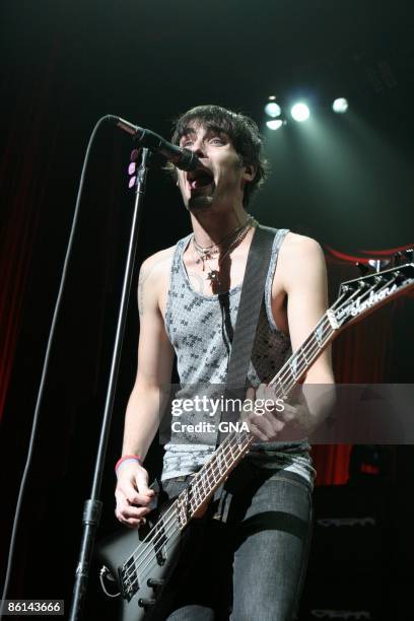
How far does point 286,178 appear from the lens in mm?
5238

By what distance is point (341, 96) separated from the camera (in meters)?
4.77

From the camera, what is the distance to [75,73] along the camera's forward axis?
3990 millimetres

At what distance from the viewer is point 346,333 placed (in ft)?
19.9

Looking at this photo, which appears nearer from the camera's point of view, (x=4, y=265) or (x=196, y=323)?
(x=196, y=323)

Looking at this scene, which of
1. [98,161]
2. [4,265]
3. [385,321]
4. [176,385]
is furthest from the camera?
[385,321]

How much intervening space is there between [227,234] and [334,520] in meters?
1.92

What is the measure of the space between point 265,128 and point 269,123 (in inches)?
2.3

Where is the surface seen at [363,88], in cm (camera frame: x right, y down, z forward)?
(124, -176, 468)

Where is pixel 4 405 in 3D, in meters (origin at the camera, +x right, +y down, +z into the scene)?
(-1.13, 0.53, 3.29)

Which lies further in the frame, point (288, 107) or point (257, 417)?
point (288, 107)

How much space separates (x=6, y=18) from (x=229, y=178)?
2.27m

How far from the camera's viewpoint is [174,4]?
3.99 m

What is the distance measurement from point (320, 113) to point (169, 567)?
4086 millimetres

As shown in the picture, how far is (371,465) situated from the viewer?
13.1 feet

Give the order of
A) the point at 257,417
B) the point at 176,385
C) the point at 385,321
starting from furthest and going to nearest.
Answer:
1. the point at 385,321
2. the point at 176,385
3. the point at 257,417

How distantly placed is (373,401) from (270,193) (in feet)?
6.77

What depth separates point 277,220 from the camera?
5344 mm

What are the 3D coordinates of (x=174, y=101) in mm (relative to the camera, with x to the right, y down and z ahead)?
(-247, -1560, 4410)

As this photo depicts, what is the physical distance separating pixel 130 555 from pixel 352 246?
4230 mm

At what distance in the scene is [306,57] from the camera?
4.48 m

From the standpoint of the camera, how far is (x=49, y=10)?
3789mm
